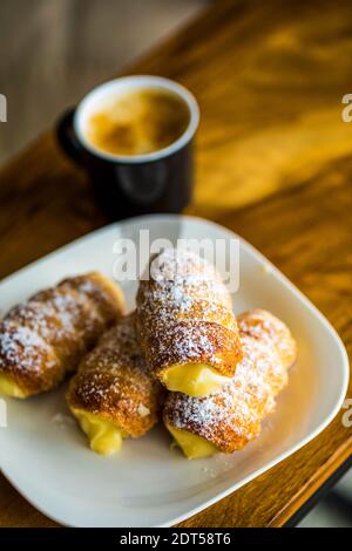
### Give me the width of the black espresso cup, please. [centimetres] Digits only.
7.1

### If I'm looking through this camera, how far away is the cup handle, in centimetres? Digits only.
61.4

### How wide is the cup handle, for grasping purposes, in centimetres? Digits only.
1.0

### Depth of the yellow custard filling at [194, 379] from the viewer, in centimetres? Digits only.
48.4

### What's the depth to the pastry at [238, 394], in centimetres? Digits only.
49.6

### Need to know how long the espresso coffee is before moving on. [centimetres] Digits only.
6.0

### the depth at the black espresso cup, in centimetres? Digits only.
57.9

